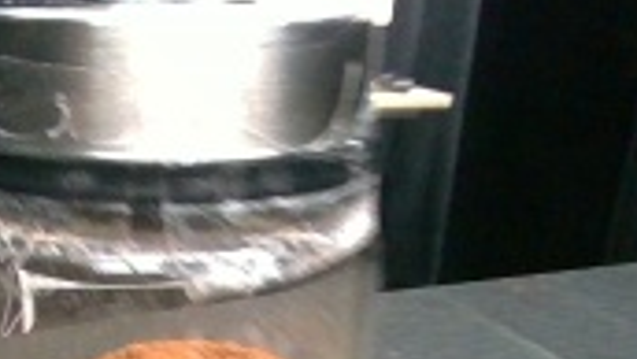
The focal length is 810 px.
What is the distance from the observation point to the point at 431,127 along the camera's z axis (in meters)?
1.89

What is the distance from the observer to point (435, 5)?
1927 mm

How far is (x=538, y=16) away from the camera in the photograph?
1516mm

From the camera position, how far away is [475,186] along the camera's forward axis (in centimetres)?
166.7

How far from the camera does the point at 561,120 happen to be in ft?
4.95

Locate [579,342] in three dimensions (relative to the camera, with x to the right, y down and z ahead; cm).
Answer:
(11.3, 7.3, 37.7)

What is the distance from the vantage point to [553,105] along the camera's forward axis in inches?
59.62

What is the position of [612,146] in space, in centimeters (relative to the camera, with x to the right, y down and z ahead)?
(46.6, -4.7, 144.1)

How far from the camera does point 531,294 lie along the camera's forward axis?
0.42 metres

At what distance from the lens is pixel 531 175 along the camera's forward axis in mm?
1559

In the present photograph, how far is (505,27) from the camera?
156.8 cm
